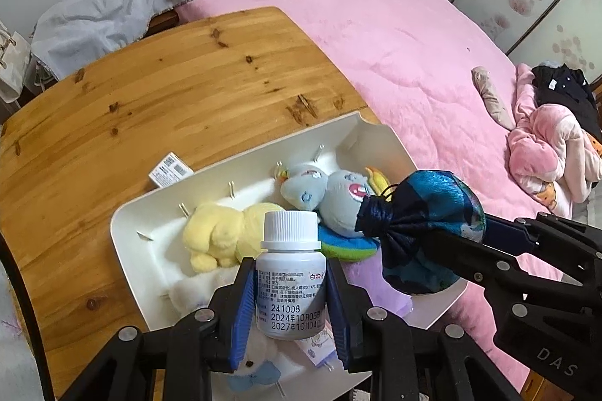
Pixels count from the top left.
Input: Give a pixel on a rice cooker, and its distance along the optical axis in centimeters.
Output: I can't tell, because I don't see any rice cooker.
Input: Point to the white pill bottle, then give the depth in centimeters.
Output: (291, 276), 10.1 cm
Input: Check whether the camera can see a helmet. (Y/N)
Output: N
Input: Where in the image do you see a white plush, and how far from the camera (in centimeters)?
Output: (254, 364), 19.3 cm
Input: Where in the image do you see a small printed packet, and how far from the camera (in centimeters)?
Output: (317, 348), 23.3 cm
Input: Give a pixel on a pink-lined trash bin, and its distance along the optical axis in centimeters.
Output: This image doesn't seem to have a pink-lined trash bin in it.
